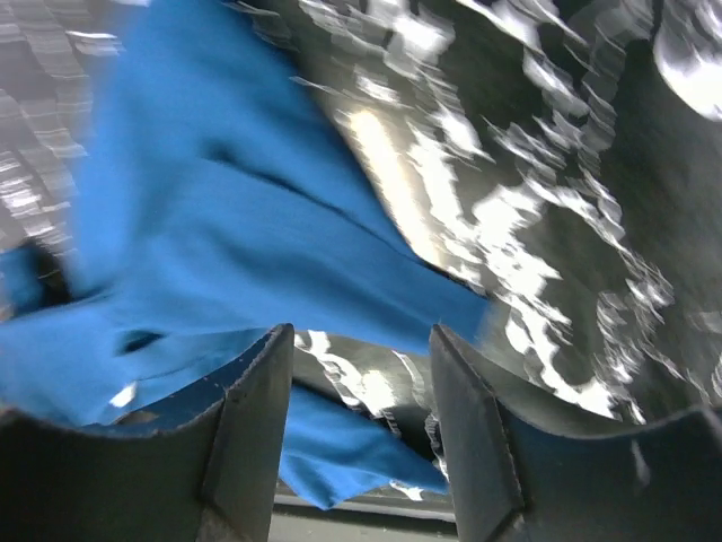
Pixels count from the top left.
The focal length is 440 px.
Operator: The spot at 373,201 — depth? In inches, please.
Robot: ~8.2 inches.
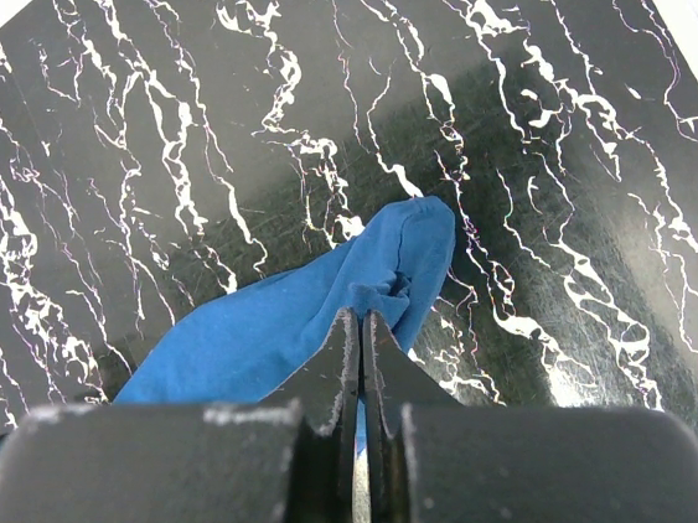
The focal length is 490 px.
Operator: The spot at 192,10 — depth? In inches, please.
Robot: ~16.7 inches.
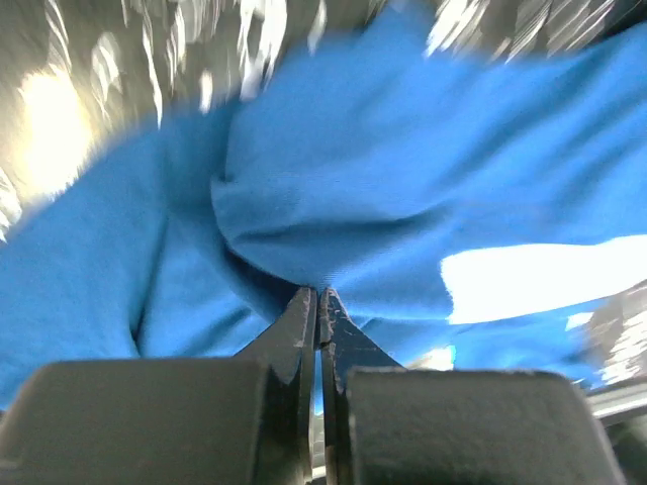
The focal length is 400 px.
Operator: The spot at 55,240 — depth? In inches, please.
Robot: ~7.2 inches.
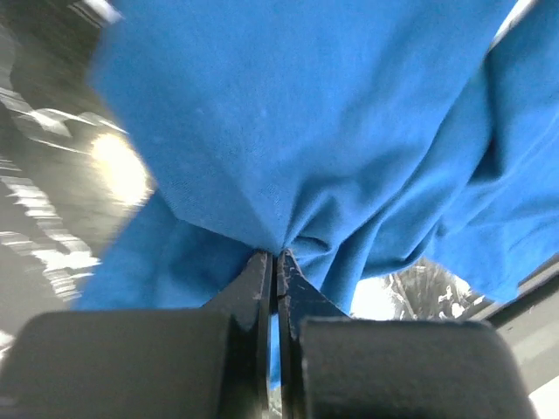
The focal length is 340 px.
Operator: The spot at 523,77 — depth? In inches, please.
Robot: ~5.9 inches.
